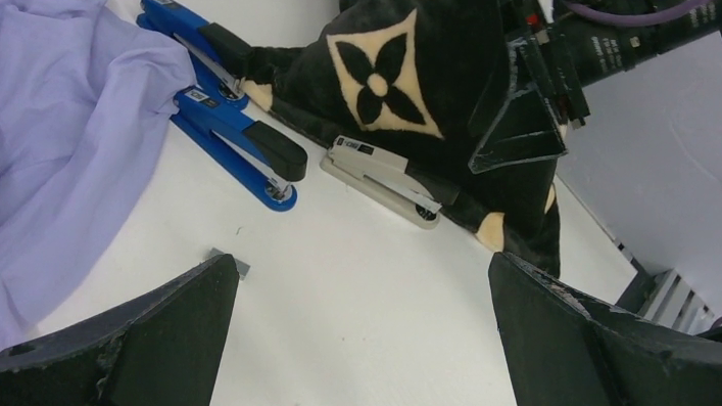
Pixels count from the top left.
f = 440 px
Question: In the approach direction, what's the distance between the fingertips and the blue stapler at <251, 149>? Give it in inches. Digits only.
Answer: 8.6

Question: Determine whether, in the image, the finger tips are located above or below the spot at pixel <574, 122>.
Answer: below

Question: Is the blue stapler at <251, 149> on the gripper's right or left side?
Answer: left

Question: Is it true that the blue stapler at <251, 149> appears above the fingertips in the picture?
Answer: yes

